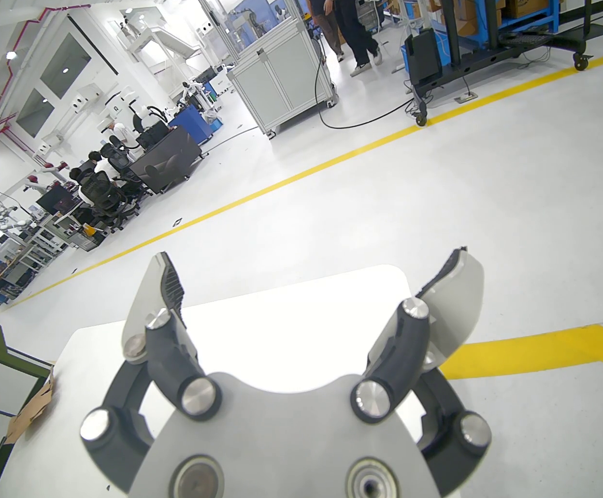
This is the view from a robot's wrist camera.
Pixel (478,177) appears at a camera distance of 1.1 metres.
Comparing pixel (316,285) with pixel (375,196), the object at greater depth is pixel (375,196).
The range from the camera to pixel (75,201) is 2.7 metres.
Pixel (278,112) and pixel (375,196) are 1.9 metres apart.
Pixel (193,122) is at a depth of 2.8 metres.
The scene depth at pixel (138,229) is 2.6 metres.
